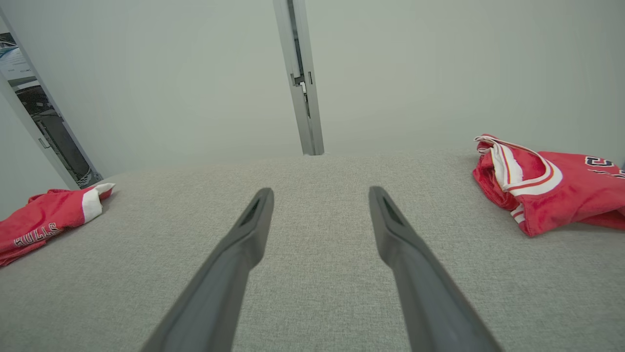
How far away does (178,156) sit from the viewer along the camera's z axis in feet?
3.040

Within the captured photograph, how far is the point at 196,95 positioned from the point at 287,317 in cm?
78.1

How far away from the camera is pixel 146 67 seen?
2.515 feet

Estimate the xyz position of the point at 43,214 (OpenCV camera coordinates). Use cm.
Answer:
(-48.8, 7.3, 41.3)

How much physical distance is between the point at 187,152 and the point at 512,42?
3.468 feet

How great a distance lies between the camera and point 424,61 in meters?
0.635

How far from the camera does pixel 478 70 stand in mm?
623

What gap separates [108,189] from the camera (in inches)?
18.18

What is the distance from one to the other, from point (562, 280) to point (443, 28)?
613 millimetres

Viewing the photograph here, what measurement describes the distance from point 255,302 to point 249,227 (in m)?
0.184

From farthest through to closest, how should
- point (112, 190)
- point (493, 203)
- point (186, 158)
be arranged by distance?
point (186, 158) > point (112, 190) > point (493, 203)

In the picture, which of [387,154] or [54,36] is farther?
[54,36]

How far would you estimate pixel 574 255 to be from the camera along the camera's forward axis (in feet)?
0.717

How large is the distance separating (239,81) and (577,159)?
780 mm

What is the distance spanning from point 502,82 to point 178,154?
3.540 ft

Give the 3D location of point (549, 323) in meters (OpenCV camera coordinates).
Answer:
(0.185, 0.116, 0.175)

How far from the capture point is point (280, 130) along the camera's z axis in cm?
80.4

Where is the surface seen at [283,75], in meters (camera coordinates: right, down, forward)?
(-0.083, -0.293, 0.714)

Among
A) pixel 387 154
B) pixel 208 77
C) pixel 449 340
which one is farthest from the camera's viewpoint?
pixel 208 77

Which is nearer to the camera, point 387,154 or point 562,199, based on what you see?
point 562,199

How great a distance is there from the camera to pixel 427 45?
24.21 inches

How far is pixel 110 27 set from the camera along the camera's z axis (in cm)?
71.8

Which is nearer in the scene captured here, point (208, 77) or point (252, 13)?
point (252, 13)
